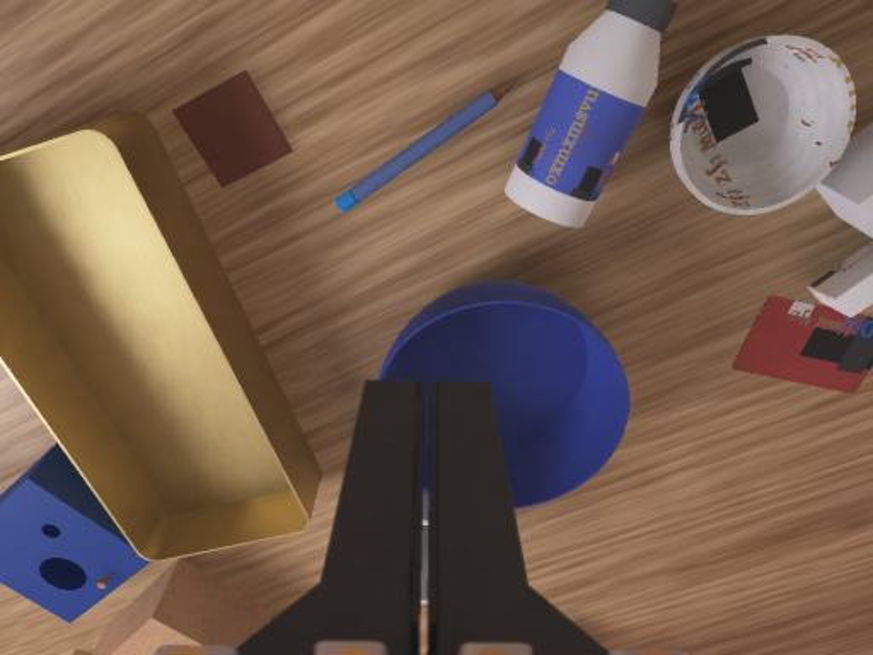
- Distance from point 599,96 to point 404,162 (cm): 10.7 centimetres
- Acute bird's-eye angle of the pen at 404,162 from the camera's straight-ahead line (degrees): 53°
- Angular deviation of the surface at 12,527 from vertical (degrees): 90°
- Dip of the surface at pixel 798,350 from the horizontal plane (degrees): 0°
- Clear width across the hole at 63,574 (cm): 3.3 centimetres
